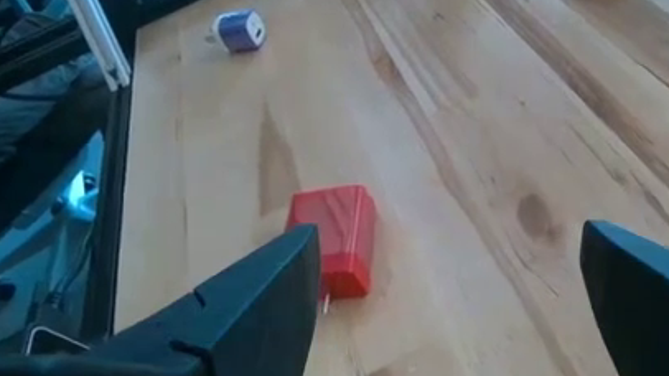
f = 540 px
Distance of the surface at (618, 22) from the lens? approx. 335 mm
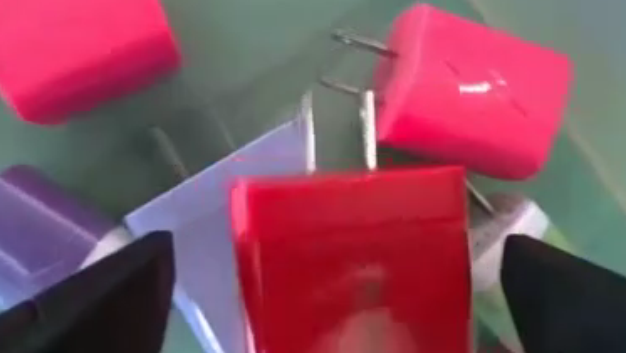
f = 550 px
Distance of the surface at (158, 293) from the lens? approx. 96 mm
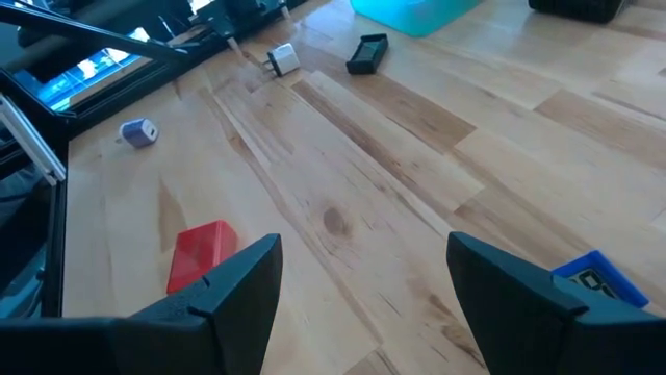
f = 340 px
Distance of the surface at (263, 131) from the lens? approx. 396 mm
